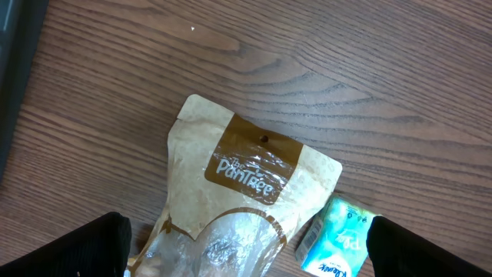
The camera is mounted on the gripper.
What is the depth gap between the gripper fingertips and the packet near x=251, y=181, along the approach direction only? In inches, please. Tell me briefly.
About 4.3 inches, forward only.
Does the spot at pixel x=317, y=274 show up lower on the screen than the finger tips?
Yes.
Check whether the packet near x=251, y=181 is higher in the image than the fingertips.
Yes.
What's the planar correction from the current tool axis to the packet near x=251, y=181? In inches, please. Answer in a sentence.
Move 0.2 inches right and 2.2 inches down.
